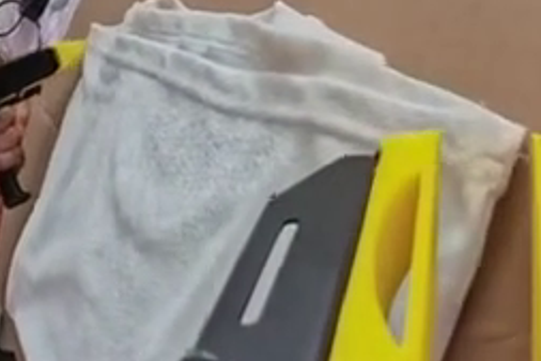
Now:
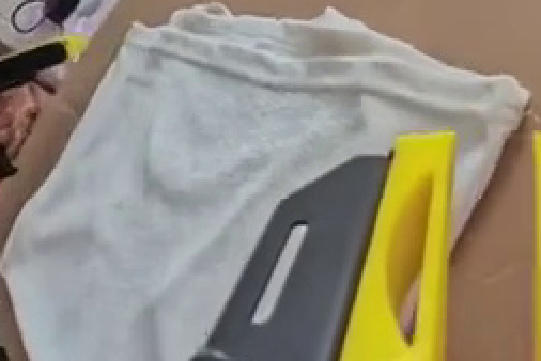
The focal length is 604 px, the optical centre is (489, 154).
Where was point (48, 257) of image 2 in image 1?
[45, 303]
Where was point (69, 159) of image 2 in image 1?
[49, 191]
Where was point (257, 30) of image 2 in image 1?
[208, 32]
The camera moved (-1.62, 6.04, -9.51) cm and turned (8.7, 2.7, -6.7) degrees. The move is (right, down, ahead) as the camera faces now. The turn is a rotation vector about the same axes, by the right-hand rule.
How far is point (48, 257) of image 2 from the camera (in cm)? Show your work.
In image 1: (45, 303)
Lens distortion: too large to triangulate
Depth ≈ 59.6 cm
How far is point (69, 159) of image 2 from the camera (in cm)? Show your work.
In image 1: (49, 191)
Lens distortion: too large to triangulate
Depth ≈ 67.5 cm
